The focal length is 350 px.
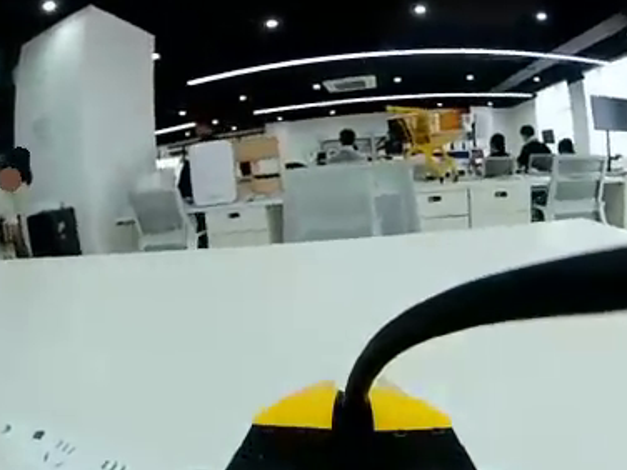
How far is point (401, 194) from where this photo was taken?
115.8 centimetres

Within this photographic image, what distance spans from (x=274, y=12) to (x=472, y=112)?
3.07 metres

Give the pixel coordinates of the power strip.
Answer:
(87, 464)

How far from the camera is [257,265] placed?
583 millimetres

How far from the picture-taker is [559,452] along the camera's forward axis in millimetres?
116

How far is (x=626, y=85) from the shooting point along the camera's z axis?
3.42 metres

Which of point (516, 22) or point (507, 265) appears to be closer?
point (507, 265)

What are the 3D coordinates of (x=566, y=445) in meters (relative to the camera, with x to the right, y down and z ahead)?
(0.121, 0.109, 0.118)

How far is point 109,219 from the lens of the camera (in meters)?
2.42

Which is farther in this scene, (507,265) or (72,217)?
(72,217)

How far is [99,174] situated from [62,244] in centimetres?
61.9

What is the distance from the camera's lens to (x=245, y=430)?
0.18m

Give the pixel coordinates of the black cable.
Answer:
(612, 280)

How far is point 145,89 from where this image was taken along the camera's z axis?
2868 millimetres

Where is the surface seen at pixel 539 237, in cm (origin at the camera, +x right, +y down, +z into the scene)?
(39.5, 0.8, 52.9)

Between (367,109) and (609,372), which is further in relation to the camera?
(367,109)

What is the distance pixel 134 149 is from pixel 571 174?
3337 millimetres

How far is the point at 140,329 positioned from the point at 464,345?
0.32m

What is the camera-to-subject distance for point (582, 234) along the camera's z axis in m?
0.50
